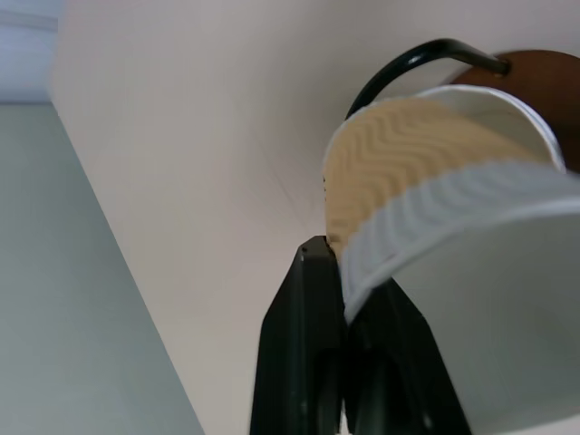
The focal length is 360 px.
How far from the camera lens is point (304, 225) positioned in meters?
0.346

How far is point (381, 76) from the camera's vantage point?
0.417ft

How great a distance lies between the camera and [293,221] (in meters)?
0.355

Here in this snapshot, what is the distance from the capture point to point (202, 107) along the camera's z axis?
1.302ft

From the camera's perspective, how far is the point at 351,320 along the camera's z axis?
6.4cm

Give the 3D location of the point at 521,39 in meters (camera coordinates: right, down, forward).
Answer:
(0.133, -0.103, 0.202)

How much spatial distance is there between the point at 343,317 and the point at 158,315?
631 millimetres

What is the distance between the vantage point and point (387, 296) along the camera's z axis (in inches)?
2.61

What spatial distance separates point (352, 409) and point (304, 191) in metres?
0.277

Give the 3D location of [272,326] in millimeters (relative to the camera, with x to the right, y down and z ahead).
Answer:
(-3, 19, 64)

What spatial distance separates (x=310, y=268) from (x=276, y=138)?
284 millimetres

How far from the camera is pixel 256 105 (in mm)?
345

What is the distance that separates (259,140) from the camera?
354 millimetres

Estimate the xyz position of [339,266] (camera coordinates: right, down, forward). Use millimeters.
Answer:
(10, 10, 73)

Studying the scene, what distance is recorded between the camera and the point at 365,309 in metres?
0.063
